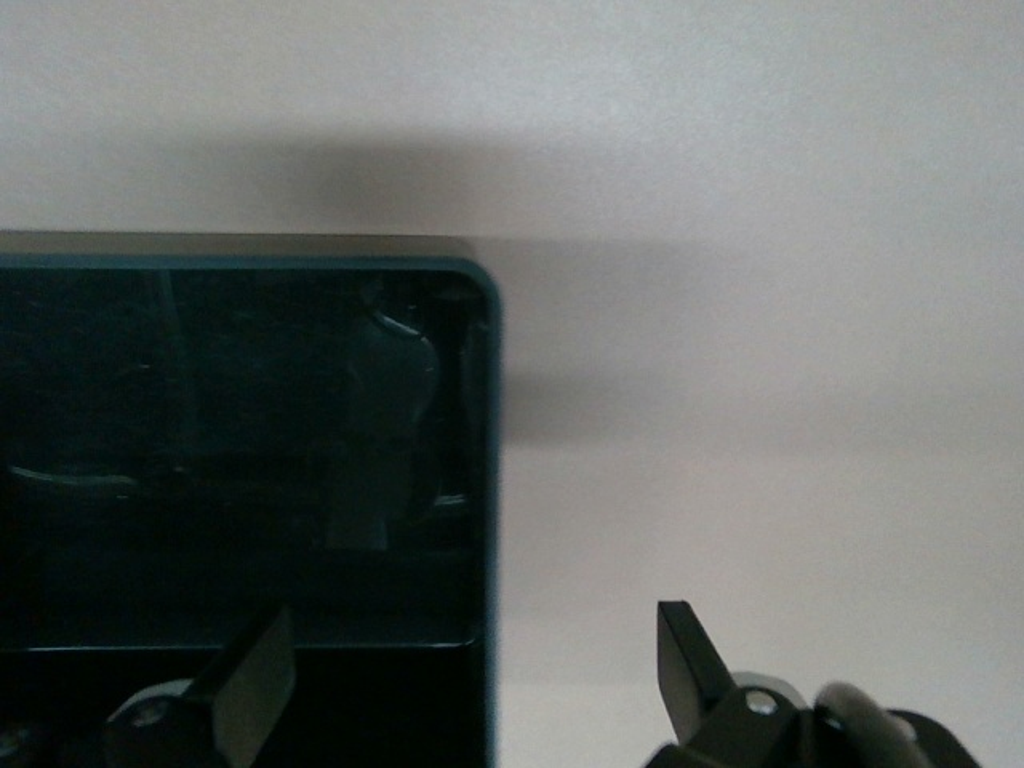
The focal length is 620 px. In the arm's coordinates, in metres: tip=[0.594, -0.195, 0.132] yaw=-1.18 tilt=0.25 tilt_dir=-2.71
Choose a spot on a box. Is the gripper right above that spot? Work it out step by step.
Box: pixel (250, 420)
Where the gripper would land: (486, 410)
Gap right in the image: about -0.111 m
Gap up in the image: about -0.003 m
Image right, in the arm's axes = (cos(yaw), sin(yaw)) = (cos(-1.18), sin(-1.18)) = (0.381, -0.925)
Image up, in the arm's axes = (-sin(yaw), cos(yaw)) = (0.925, 0.381)
Move = gap right * image right + gap up * image up = -0.111 * (0.381, -0.925) + (-0.003) * (0.925, 0.381) = (-0.045, 0.102) m
New position = tip + move = (0.594, -0.195) + (-0.045, 0.102) = (0.549, -0.093) m
Length of the move = sqrt((-0.045)^2 + 0.102^2) = 0.111 m
Lined up (within 0.02 m)? 0.111 >= 0.02, so no
